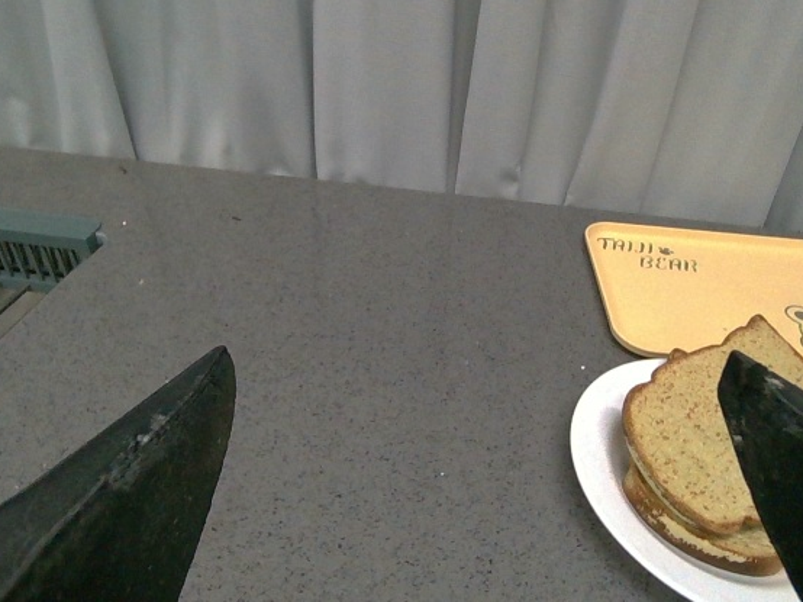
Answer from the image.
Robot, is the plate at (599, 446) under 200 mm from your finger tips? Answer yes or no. no
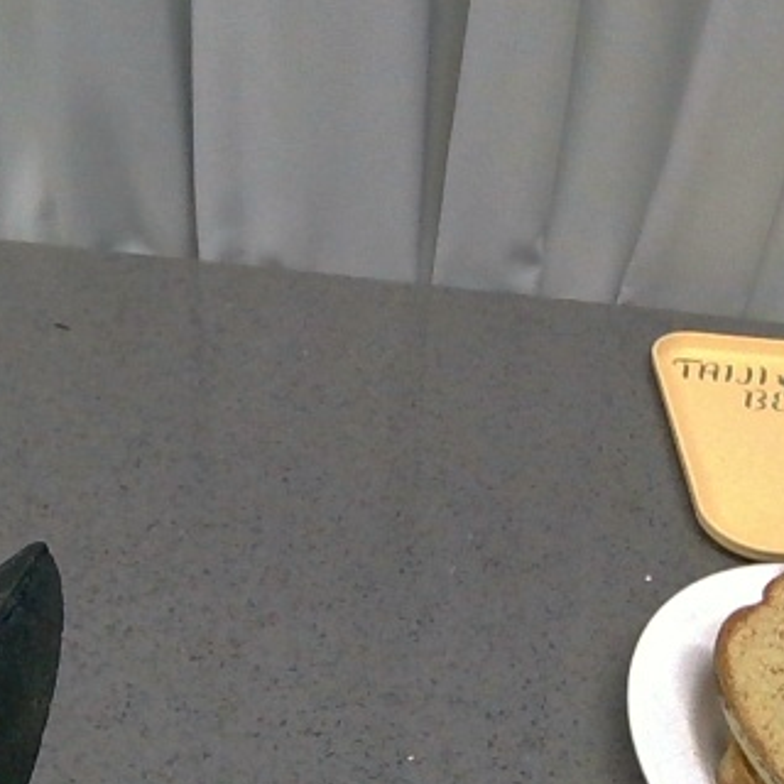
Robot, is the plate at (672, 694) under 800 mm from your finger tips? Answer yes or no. yes
